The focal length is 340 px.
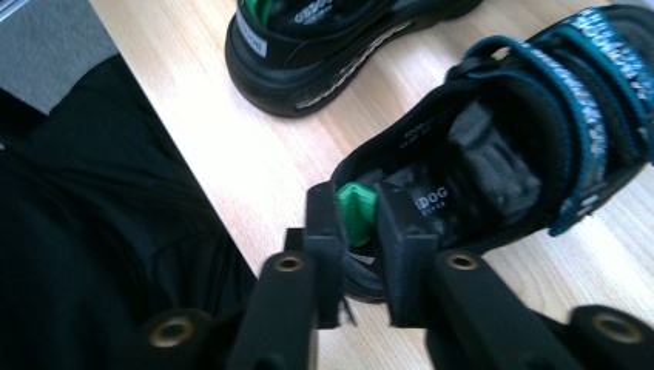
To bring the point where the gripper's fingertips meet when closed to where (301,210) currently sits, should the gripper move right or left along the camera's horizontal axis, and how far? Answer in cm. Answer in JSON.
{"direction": "left", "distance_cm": 2.3}

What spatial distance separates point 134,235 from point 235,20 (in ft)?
0.555

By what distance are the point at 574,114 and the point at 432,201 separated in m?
0.057

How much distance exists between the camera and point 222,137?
209mm

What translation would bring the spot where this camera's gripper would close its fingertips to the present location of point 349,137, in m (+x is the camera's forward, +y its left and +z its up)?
(0.086, -0.005, 0.034)

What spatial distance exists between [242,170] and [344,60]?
87 mm

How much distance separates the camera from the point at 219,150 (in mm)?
208

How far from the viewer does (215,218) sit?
269mm

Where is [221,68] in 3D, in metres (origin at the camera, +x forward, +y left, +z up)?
(0.215, 0.068, 0.075)

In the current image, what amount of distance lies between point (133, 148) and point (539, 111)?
27.8 centimetres

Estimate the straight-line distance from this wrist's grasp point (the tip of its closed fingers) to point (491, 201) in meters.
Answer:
0.062

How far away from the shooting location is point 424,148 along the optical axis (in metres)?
0.141

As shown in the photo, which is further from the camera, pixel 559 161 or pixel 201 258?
pixel 201 258

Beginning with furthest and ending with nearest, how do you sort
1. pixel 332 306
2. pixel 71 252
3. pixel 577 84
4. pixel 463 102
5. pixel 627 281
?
pixel 71 252 → pixel 627 281 → pixel 463 102 → pixel 577 84 → pixel 332 306

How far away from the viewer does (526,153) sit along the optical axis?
0.128 metres

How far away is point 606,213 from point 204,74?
0.807 ft

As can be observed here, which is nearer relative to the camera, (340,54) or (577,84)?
(577,84)

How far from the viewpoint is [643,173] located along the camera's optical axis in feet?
0.574

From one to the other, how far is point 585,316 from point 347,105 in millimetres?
164

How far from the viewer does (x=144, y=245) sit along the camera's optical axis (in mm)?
245

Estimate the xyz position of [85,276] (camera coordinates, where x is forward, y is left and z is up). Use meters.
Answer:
(0.217, 0.157, -0.060)

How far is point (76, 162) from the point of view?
26.9 cm

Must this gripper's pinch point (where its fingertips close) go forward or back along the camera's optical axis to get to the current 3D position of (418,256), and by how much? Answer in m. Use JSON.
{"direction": "back", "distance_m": 0.039}

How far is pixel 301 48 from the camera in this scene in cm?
14.4

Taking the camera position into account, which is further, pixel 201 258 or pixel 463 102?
pixel 201 258

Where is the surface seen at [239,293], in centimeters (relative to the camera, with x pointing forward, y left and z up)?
(25.4, 6.6, -8.3)

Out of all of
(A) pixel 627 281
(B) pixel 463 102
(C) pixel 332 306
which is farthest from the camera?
(A) pixel 627 281
